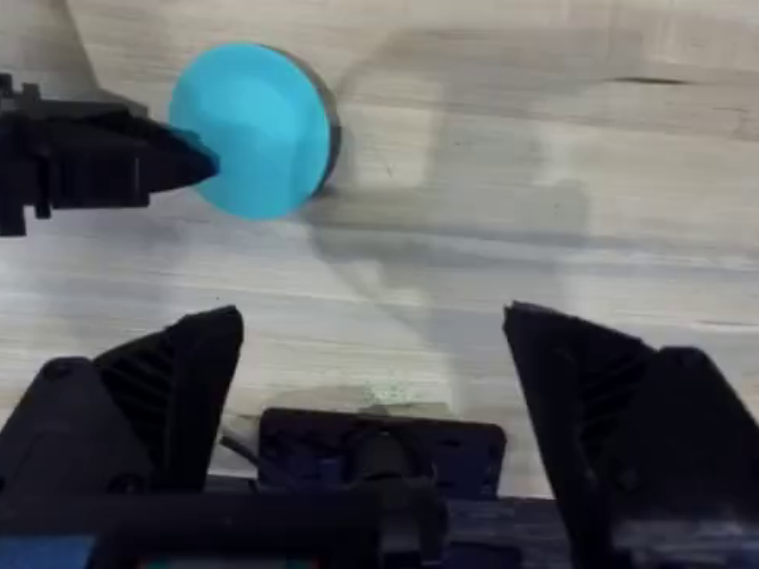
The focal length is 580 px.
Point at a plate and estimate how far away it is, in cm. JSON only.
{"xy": [258, 128], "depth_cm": 39.2}
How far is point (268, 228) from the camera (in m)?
0.42
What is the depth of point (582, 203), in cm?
41.9
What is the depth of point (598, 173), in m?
0.41
